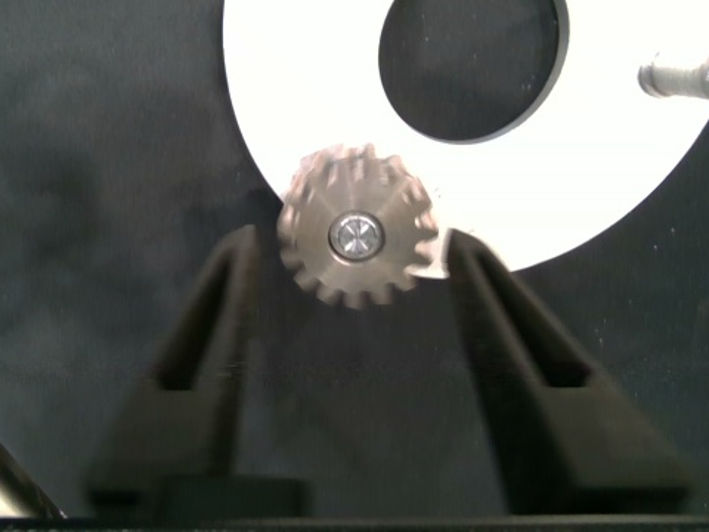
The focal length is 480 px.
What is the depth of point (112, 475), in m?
0.066
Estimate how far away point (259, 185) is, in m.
0.160
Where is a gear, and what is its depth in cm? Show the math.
Pixel: (359, 243)
Edges: (325, 300), (389, 157)
Size in the image = sqrt((389 - 325)^2 + (300 - 157)^2) = 157 px
Physical size ≈ 4.0 cm
Distance from the camera = focal length * physical size / size in the image = 480 * 4.0 / 157 = 12.2 cm
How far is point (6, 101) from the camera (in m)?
0.156
